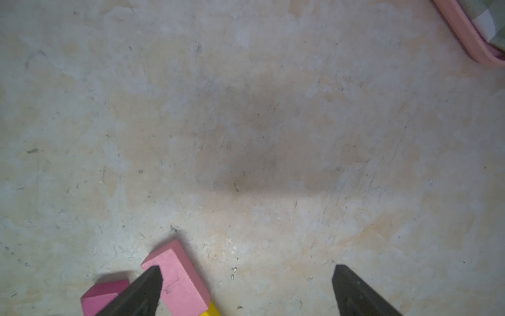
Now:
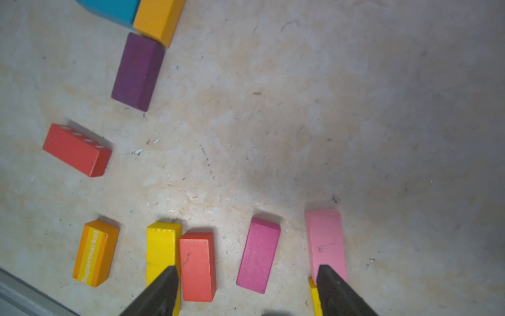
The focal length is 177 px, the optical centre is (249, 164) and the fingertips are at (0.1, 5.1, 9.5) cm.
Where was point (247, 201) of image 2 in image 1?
[79, 271]
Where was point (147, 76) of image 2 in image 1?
out of view
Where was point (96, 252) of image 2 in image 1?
out of view
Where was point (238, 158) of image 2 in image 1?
[46, 231]
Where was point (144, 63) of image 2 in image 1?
out of view
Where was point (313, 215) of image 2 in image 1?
[154, 256]
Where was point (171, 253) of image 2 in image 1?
out of view
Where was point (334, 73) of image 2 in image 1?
[113, 98]
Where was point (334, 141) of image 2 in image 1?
[147, 170]
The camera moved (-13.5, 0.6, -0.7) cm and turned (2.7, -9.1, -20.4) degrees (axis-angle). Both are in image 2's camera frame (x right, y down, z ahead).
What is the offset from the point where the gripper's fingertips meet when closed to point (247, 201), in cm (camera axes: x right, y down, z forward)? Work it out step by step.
In image 1: (79, 271)
Lens distortion: small
Without the rotation = (79, 271) rotated by (-2.7, 9.1, 20.4) degrees = (100, 212)
Shift in x = 100 - 247 = -147 px
Pixels from centre = 100 - 249 = -149 px
Depth = (focal length · move right - pixels from centre · move ahead) / shift = (177 · (-13.5) - (-149) · (-0.7)) / (-147) = (-2389.5 - 104.3) / (-147) = -2493.8 / (-147) = 17.0 cm
Right of the camera ≈ -0.3 cm
Down from the camera ≈ 3.2 cm
Offset = (right, down, depth) - fingertips = (-0.3, 3.2, 17.0) - (0.1, 5.1, 9.5) = (-0.4, -1.9, 7.5) cm
Between the fingers? no
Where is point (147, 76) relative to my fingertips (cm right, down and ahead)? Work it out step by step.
In image 1: out of view, so can't triangulate
Estimated depth ≈ 15.9 cm
Right of the camera ≈ -9.2 cm
Down from the camera ≈ -7.4 cm
Offset = (right, down, depth) - fingertips = (-9.2, -7.4, 15.9) - (0.1, 5.1, 9.5) = (-9.3, -12.5, 6.4) cm
Between the fingers? no
